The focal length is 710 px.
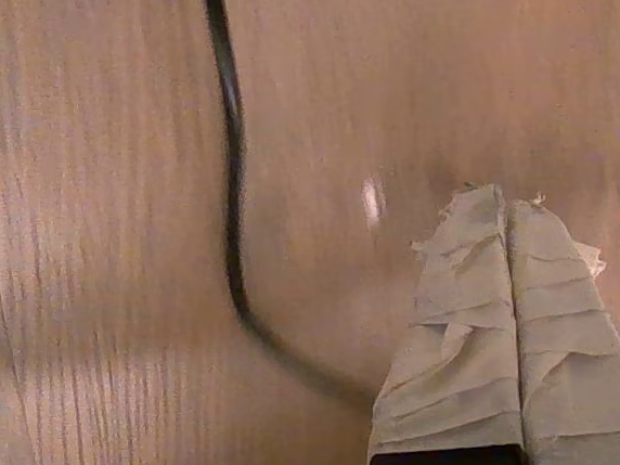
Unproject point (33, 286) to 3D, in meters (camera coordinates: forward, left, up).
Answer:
(0.385, 0.138, -0.028)

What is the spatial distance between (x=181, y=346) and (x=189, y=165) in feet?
0.374

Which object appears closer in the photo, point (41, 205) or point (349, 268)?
point (41, 205)

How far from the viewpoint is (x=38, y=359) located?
0.402 meters

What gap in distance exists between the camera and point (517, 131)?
1.615ft

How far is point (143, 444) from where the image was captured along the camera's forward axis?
1.495 ft

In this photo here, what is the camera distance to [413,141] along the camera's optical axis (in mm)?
458

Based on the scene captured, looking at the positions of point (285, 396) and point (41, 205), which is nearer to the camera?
point (41, 205)

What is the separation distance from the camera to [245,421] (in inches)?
19.10

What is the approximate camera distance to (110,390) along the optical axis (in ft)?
1.409

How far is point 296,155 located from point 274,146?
0.016m

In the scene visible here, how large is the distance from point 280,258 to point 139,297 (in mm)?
86

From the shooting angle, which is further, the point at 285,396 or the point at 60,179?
the point at 285,396

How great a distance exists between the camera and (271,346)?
47.1 cm

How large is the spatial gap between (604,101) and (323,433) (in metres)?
0.311

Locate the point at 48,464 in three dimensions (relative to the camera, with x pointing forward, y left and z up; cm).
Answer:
(43.1, 14.8, -13.4)

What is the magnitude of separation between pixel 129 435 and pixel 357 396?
0.164 meters

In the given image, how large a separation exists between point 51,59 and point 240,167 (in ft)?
0.359

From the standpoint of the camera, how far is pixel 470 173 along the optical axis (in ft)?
1.599

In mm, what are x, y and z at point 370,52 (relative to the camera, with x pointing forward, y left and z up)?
(417, -37, 106)

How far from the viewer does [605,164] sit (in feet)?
1.264
